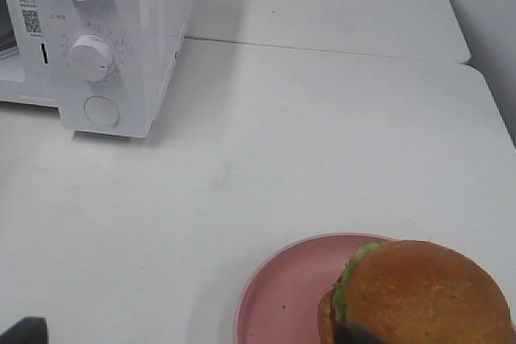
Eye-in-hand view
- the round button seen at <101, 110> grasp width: 1.4 inches.
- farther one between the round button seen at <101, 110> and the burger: The round button.
